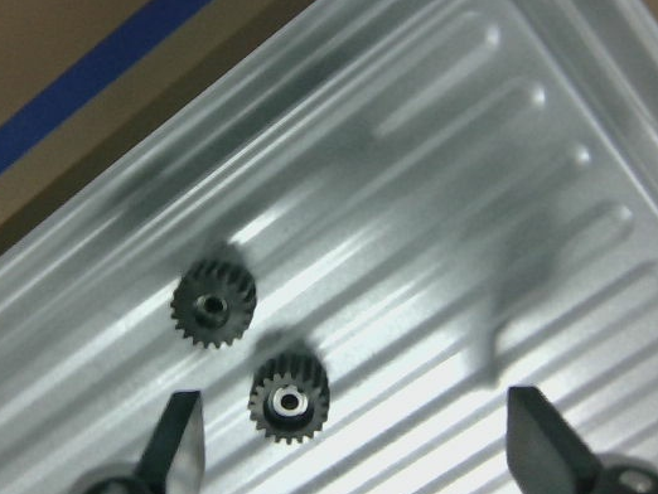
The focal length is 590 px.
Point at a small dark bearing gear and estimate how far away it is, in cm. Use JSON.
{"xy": [288, 406], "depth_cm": 15.9}
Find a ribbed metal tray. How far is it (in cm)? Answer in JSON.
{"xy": [453, 173], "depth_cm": 15.4}
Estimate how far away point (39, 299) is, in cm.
16.4
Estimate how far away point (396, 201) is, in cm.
15.6
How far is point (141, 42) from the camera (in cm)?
15.5
